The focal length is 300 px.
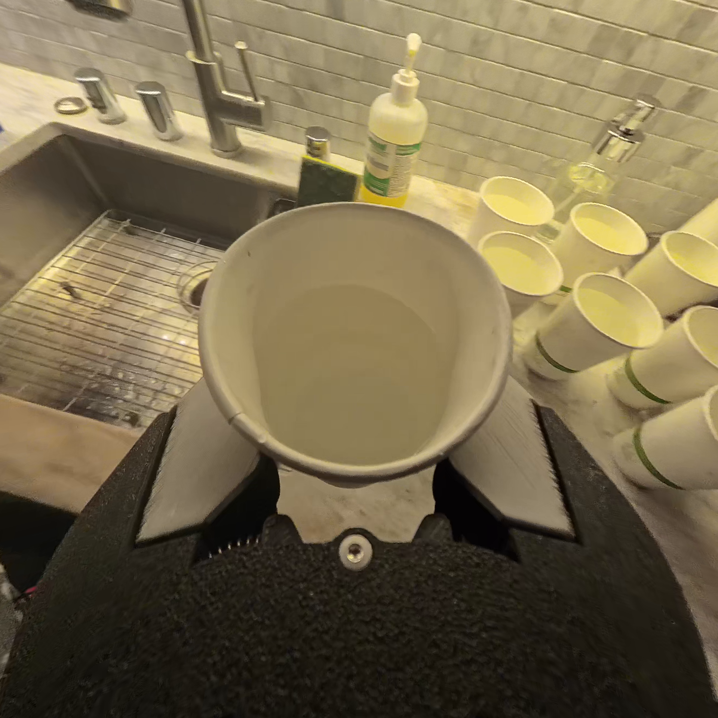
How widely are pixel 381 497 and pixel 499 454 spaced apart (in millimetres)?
245

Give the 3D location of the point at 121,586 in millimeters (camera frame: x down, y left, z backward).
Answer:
(38, 40, -51)

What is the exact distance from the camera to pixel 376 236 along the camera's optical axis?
0.112m

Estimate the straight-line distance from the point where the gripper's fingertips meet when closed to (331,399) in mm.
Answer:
38

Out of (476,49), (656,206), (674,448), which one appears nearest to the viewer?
(674,448)

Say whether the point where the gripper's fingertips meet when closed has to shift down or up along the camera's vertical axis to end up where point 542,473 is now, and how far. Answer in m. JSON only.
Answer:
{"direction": "down", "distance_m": 0.041}

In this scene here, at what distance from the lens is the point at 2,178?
1.506 ft

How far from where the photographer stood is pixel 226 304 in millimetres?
86

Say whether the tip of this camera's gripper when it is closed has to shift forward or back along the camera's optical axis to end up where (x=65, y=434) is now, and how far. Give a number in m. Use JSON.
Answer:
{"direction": "forward", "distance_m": 0.131}

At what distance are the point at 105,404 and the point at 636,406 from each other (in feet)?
2.420

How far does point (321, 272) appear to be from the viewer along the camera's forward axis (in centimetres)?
11.8

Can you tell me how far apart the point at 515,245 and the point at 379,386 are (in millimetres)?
291

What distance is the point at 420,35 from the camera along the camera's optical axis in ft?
1.304

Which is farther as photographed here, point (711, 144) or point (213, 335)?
point (711, 144)

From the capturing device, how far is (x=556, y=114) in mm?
431

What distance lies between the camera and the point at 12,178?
0.471 m

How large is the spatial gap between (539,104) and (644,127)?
0.484 ft

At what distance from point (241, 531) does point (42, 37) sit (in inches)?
34.82

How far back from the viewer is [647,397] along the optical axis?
34.5cm

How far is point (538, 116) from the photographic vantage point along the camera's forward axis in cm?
43.8

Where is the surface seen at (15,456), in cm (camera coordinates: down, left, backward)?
(8.7, 30.8, -27.1)

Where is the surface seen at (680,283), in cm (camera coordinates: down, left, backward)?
(-8.7, -36.7, -34.5)

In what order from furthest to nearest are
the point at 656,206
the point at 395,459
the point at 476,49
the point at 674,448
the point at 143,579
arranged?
the point at 656,206 → the point at 476,49 → the point at 674,448 → the point at 395,459 → the point at 143,579

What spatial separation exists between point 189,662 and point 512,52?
602 millimetres

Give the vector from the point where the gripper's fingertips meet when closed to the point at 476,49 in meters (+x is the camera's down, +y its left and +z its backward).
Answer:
(-0.393, -0.155, -0.243)

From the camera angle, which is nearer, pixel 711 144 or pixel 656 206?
pixel 711 144
